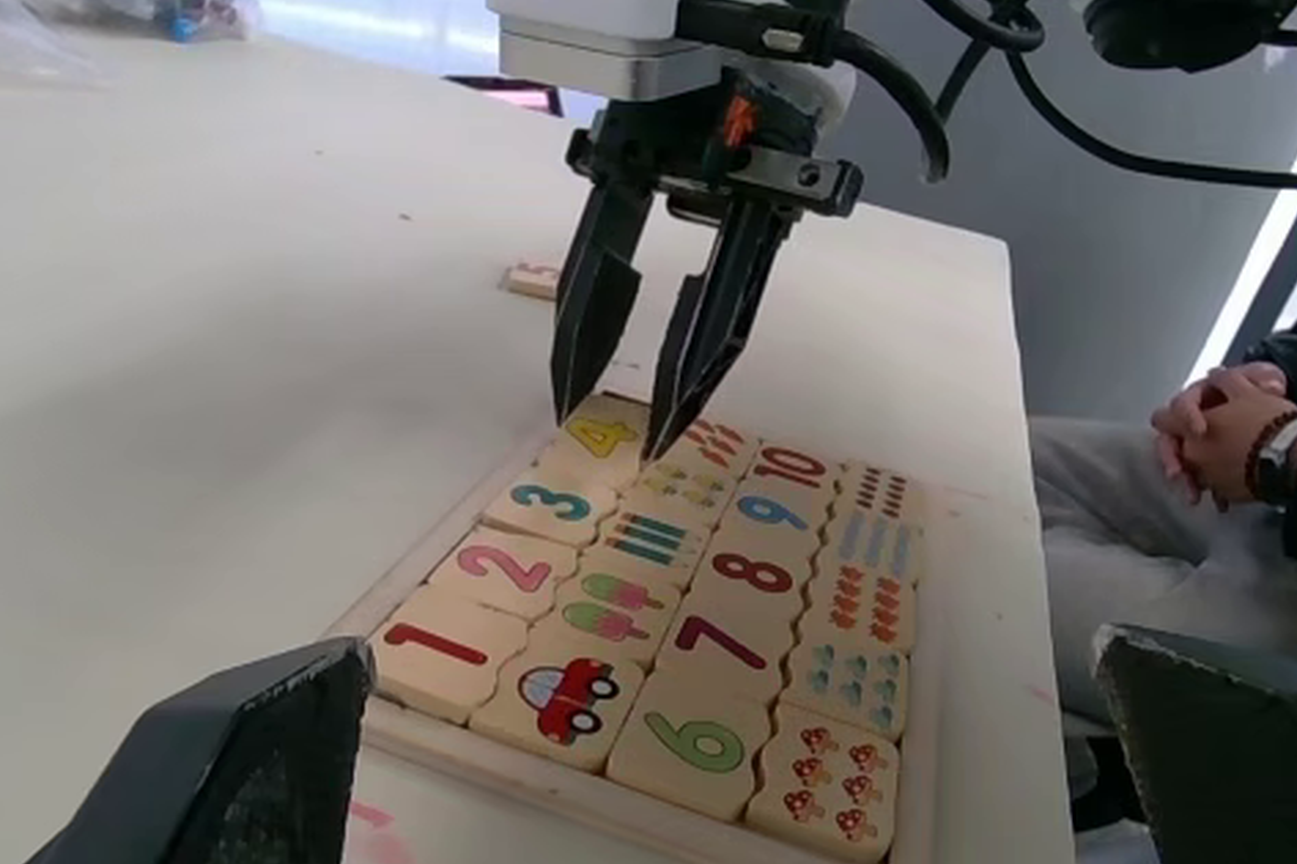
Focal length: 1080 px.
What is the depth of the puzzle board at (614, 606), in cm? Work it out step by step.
Physical size ~ 12.9 cm
Edge pixels: (422, 541), (936, 717)
Size in the image = sqrt((936 - 422)**2 + (717 - 541)**2) = 543 px
Depth = focal length * physical size / size in the image = 1080 * 12.9 / 543 = 25.7 cm
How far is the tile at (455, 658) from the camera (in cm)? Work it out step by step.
Physical size ~ 2.6 cm
Edge pixels: (383, 627), (494, 675)
Size in the image = sqrt((494 - 383)**2 + (675 - 627)**2) = 121 px
Depth = focal length * physical size / size in the image = 1080 * 2.6 / 121 = 23.2 cm
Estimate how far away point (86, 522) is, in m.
0.238
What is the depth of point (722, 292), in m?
0.318
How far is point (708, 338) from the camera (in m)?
0.320
